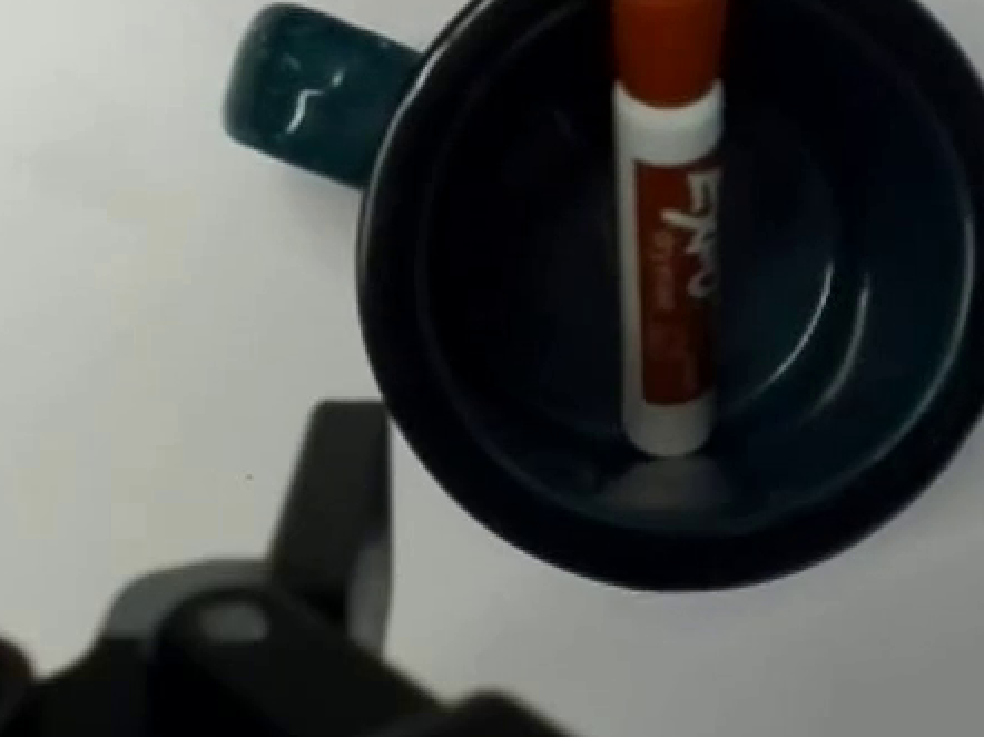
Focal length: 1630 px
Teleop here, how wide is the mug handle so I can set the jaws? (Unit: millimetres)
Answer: It measures about 27 millimeters.
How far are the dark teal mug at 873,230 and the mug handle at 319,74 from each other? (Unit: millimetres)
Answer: Close to 110 millimeters.
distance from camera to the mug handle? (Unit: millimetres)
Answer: The camera is 256 millimeters from the mug handle.
